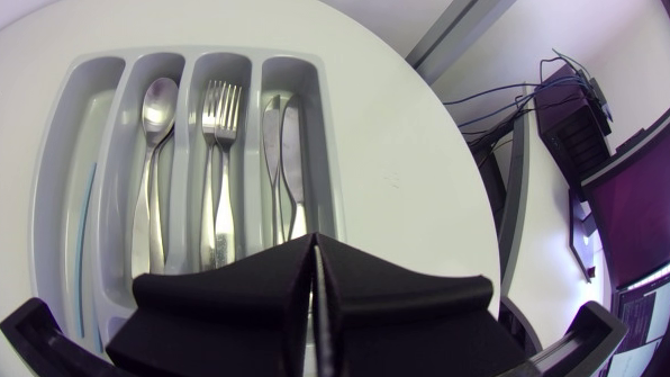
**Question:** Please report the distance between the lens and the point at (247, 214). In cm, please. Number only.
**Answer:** 20.0

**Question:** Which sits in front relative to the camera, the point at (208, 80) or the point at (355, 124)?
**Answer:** point at (208, 80)

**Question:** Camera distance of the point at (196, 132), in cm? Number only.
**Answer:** 21.8

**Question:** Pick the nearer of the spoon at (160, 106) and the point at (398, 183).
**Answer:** spoon at (160, 106)

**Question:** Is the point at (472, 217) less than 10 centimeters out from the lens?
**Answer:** No

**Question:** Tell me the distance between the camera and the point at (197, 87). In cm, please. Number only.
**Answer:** 20.6

